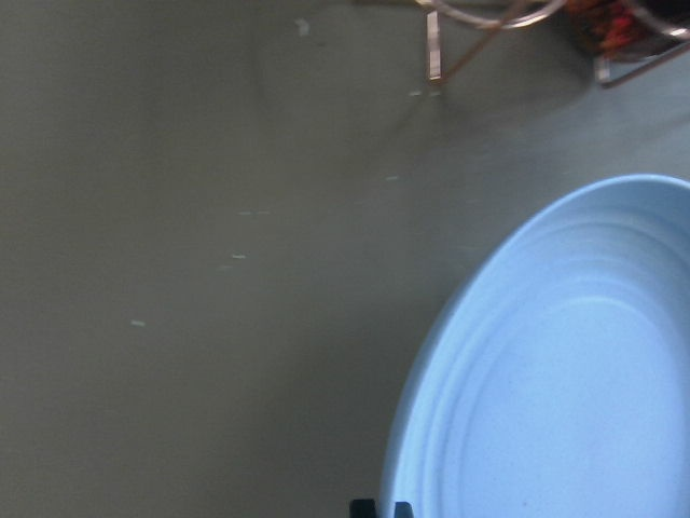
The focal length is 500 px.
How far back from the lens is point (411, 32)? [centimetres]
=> 22.9
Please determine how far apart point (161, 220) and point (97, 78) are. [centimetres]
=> 6.5
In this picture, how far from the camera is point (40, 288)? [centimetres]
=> 20.5
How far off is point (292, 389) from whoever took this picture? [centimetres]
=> 21.8
